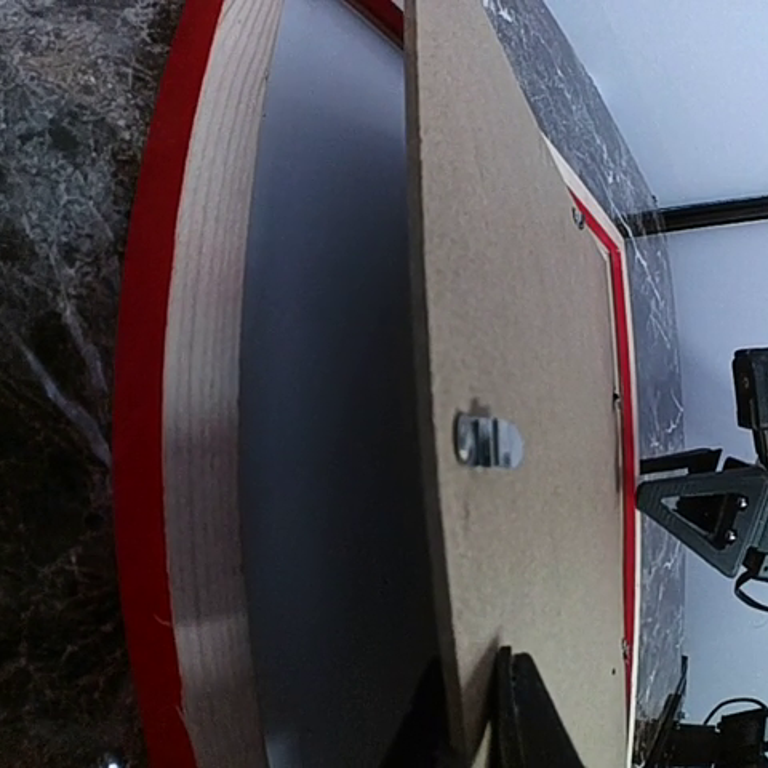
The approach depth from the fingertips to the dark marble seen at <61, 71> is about 26 millimeters.
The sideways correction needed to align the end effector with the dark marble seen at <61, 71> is 79 millimeters left.
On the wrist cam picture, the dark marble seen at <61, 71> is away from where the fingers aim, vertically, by 112 millimeters up.
